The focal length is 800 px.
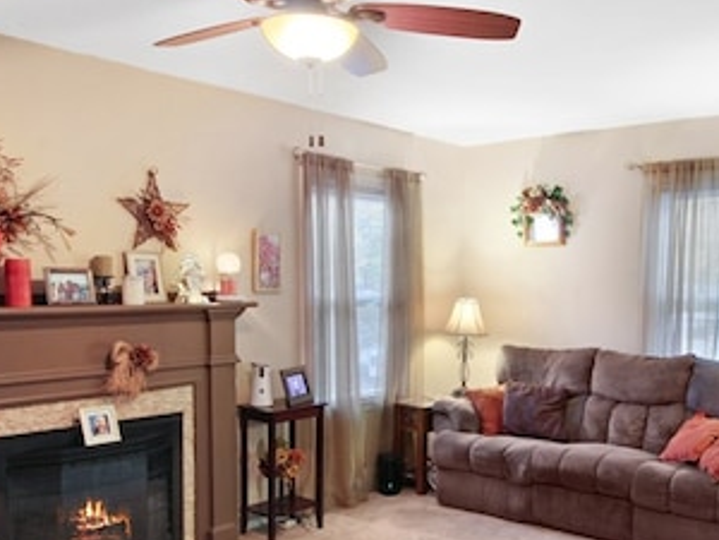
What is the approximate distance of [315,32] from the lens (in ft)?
8.74

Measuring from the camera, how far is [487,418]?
529cm

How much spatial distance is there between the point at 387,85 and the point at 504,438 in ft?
7.52

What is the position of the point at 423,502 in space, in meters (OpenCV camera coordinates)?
(0.43, 1.57, 5.23)

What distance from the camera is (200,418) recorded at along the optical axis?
4303mm

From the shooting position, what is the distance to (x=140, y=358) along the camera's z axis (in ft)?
13.2

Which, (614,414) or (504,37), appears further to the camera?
(614,414)

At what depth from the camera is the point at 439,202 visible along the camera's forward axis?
244 inches

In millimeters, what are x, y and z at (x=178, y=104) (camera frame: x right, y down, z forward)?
(-945, -859, 4460)

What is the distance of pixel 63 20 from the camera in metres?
3.55

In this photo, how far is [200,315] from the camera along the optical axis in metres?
4.29

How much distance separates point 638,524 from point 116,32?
142 inches

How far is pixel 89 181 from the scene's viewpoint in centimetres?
409

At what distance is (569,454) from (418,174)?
2304 millimetres

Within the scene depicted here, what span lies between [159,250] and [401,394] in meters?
2.13

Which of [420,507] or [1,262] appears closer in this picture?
[1,262]

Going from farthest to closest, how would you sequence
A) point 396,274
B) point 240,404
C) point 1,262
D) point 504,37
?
point 396,274
point 240,404
point 1,262
point 504,37

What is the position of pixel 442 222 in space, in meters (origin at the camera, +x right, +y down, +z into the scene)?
(0.65, -0.36, 6.22)

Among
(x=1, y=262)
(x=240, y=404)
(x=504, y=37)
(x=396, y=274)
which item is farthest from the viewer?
(x=396, y=274)

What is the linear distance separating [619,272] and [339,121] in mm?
2171

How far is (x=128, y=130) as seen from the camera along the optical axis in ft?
13.9

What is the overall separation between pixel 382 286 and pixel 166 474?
2.04m
